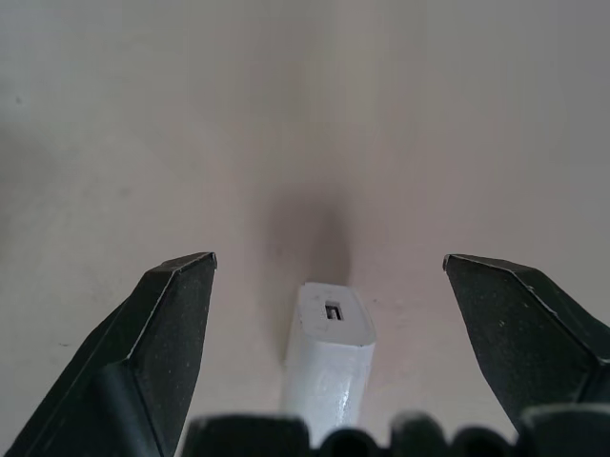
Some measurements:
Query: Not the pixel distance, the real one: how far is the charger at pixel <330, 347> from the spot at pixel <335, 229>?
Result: 4.3 cm.
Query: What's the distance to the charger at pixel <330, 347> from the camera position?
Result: 11.1 cm.
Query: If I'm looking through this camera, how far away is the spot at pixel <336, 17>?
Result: 12.2 cm.
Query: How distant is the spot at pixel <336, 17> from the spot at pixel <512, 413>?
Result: 12.0 cm.
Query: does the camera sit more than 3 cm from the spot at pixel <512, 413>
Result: Yes.
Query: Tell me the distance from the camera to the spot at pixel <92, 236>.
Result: 13.1 cm.
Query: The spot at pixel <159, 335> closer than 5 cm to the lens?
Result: No.
